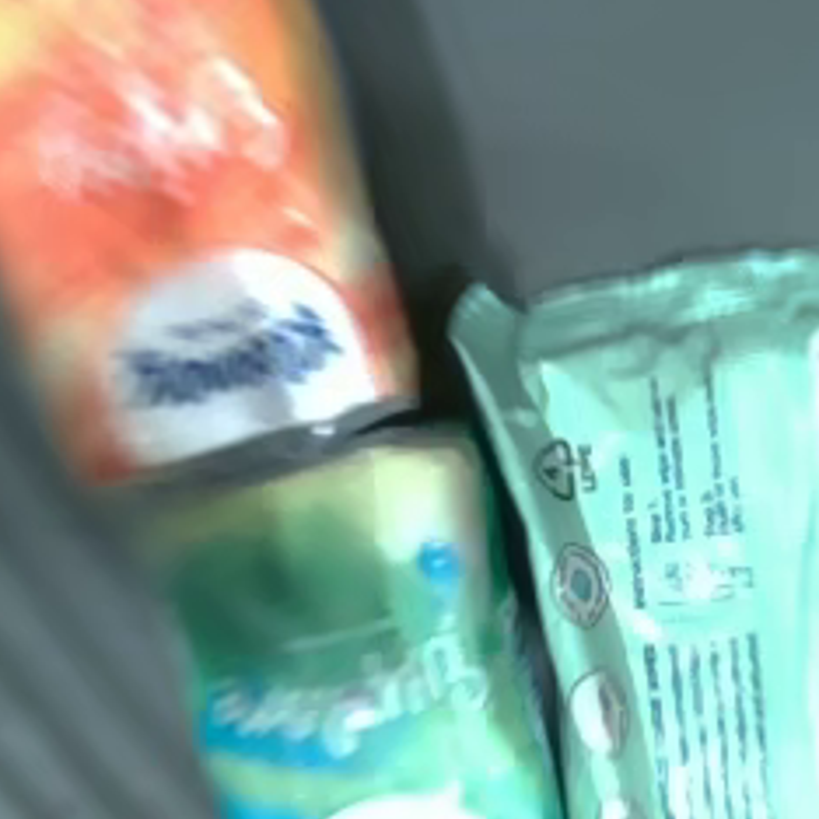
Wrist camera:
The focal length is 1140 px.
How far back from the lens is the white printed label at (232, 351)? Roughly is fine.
Somewhere near 16 cm.

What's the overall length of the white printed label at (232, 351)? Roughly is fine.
3 cm or so.

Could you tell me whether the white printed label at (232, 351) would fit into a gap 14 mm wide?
no

